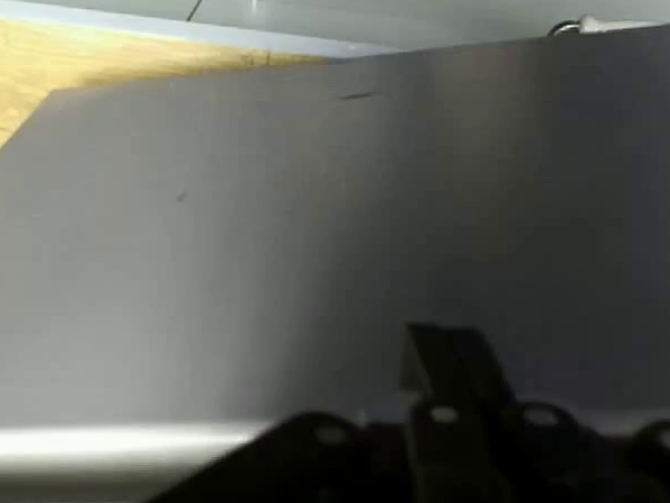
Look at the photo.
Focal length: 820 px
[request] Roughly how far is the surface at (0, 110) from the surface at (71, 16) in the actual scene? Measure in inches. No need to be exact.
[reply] I get 3 in.
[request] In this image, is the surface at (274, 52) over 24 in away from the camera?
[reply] no
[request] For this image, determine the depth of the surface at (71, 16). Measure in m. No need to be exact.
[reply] 0.48 m.
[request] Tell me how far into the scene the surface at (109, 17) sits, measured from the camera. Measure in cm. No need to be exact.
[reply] The surface at (109, 17) sits about 48 cm away.
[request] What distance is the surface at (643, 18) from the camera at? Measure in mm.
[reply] The depth is 709 mm.
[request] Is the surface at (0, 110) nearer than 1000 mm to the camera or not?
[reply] yes
